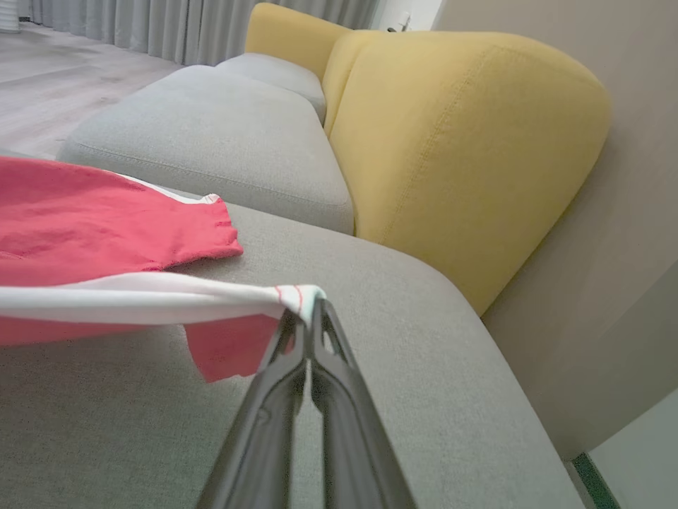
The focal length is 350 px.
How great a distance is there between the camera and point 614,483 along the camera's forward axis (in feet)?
2.275

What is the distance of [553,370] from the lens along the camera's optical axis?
0.614m

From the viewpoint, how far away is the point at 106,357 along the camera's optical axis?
216 mm

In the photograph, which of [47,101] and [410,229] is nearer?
[410,229]

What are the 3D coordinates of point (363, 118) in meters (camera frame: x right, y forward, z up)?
(0.065, 1.005, 0.374)

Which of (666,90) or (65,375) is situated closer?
(65,375)

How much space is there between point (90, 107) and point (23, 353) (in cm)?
193.7

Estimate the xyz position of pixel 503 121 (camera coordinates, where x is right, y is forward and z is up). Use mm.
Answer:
(246, 564, 199)

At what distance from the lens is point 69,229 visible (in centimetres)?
23.8

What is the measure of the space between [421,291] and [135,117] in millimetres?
628

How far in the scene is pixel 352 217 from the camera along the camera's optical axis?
2.443ft

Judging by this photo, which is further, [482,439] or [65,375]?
[482,439]

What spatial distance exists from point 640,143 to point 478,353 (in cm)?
46.4

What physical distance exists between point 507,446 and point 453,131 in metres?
0.453

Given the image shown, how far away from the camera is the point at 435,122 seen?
586mm

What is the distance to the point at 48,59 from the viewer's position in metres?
2.112

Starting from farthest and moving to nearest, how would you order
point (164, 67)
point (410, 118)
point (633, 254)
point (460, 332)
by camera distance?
point (164, 67) > point (410, 118) > point (633, 254) > point (460, 332)

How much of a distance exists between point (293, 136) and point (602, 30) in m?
0.654

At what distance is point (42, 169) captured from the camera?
0.917 feet

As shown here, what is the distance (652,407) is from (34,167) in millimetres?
1022

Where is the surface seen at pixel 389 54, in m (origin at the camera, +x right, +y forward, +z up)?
(0.129, 0.961, 0.519)

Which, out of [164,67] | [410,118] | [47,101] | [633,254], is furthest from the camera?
[164,67]

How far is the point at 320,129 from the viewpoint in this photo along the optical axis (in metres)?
1.123
